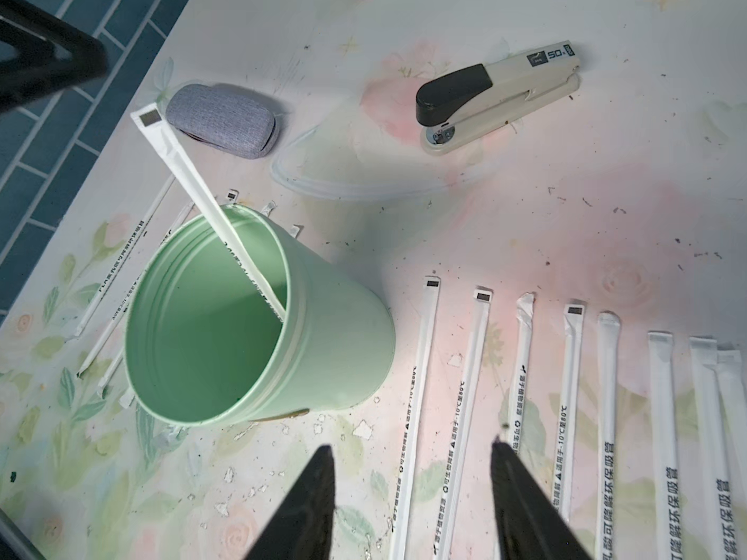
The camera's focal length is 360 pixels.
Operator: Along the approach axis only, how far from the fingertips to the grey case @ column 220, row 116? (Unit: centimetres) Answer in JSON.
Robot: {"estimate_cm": 37.0}
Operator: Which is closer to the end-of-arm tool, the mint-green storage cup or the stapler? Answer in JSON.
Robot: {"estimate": "mint-green storage cup"}
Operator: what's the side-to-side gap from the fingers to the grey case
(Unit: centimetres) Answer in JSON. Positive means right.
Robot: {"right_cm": -21.4}
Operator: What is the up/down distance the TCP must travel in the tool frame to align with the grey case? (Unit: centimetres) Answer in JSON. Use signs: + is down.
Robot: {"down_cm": -3.8}
